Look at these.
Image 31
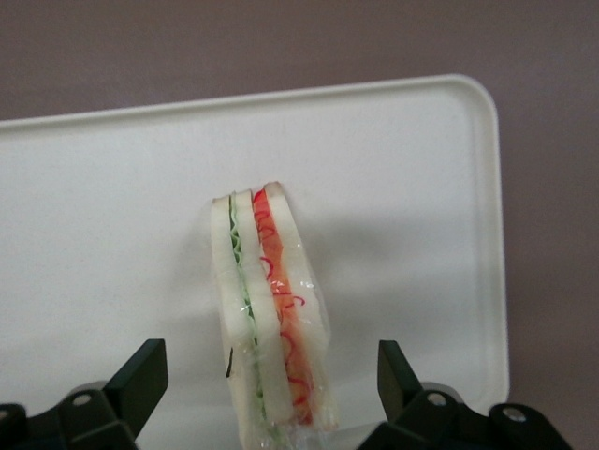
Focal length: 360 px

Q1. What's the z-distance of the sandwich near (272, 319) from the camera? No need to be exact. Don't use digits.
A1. eighteen centimetres

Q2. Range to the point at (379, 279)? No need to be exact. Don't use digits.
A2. twenty-six centimetres

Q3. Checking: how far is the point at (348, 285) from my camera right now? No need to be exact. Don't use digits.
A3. twenty-six centimetres

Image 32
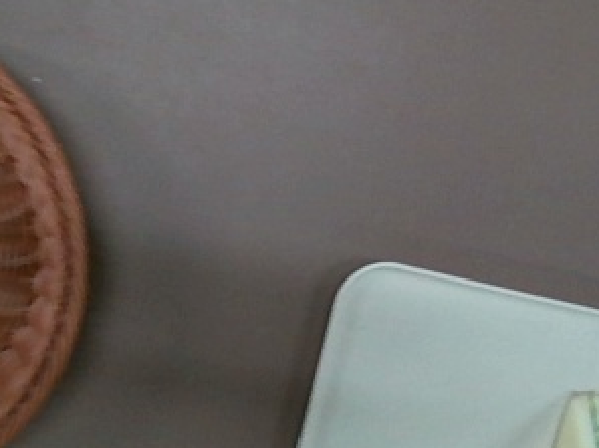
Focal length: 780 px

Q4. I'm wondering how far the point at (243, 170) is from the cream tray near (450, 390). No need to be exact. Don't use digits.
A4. twenty centimetres

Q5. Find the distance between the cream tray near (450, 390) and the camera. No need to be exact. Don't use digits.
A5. fifty-three centimetres

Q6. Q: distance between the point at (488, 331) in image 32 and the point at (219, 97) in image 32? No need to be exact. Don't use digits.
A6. twenty-four centimetres

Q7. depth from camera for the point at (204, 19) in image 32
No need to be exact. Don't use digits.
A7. forty-nine centimetres

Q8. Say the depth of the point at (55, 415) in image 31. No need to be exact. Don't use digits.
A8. ten centimetres

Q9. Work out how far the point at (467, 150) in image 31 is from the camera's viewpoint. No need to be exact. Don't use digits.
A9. twenty-six centimetres

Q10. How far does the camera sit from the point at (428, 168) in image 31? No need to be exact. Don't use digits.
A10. twenty-six centimetres

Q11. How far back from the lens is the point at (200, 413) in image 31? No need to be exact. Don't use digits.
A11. twenty-six centimetres

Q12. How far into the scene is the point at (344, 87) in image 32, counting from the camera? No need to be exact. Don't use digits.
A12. fifty centimetres

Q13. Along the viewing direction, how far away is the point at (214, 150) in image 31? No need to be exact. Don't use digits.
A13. twenty-three centimetres

